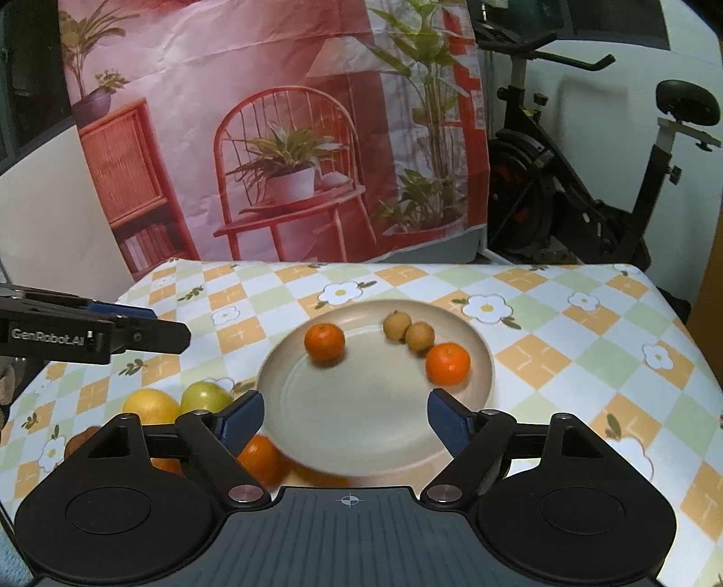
How far into the scene is the point at (185,381), counting from the camera? Answer in meters. Leave out the unit.
Answer: 0.332
Which is at less depth: the point at (540,417) or the point at (504,440)?
Answer: point at (504,440)
Give the depth of the point at (506,345) relative to the camera. Answer in meters. Leave out the unit.
Answer: 0.293
Which has the lower depth value, the point at (376,229) or the point at (625,381)?
Answer: point at (625,381)
The point at (275,463): more than 0.1 metres from the lens or not? (yes/no)
Answer: yes
How much distance lies between the point at (504,440) and the point at (185,381), point to point? Answer in meters. Leave out the unit.
Answer: 0.336
